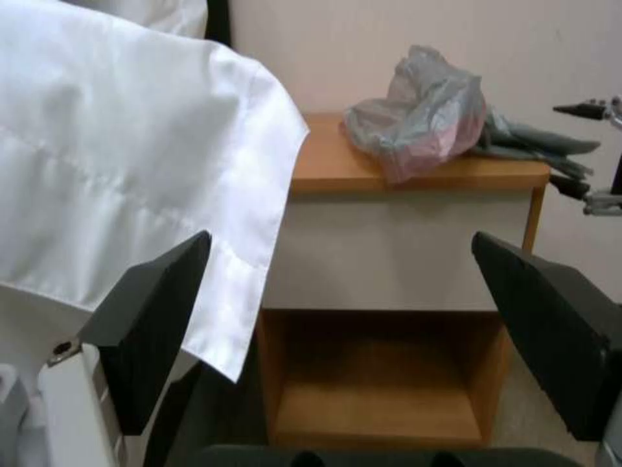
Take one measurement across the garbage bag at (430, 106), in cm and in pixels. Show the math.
Actual span ≈ 13.9 cm
Edges: (377, 159), (467, 71)
Span in the image = √((467 − 377)² + (159 − 71)²) = 126 px
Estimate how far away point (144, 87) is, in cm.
14.5
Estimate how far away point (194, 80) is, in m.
0.157
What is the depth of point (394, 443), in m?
0.558
